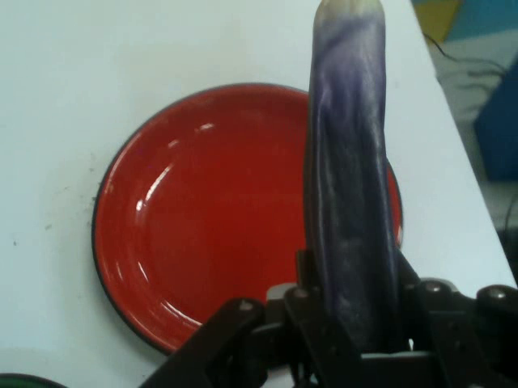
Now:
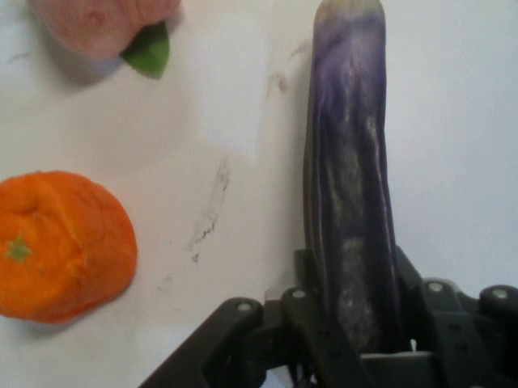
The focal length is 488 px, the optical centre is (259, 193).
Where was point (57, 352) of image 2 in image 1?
out of view
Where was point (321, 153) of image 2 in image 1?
moved
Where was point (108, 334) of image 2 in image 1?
out of view
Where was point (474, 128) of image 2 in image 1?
out of view
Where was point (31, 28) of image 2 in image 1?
out of view
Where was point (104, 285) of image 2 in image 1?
out of view
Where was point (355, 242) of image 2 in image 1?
moved
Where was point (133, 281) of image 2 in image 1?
out of view
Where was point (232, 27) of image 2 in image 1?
out of view
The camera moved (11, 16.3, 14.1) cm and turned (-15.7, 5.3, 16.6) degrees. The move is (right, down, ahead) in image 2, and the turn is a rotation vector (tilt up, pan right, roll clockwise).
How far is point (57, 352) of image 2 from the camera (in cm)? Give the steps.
Same point in image 1: out of view, so can't triangulate
Estimated depth: about 22.4 cm
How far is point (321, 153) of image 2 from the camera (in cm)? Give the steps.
Same point in image 1: it moved, so can't triangulate
Estimated depth: about 16.5 cm
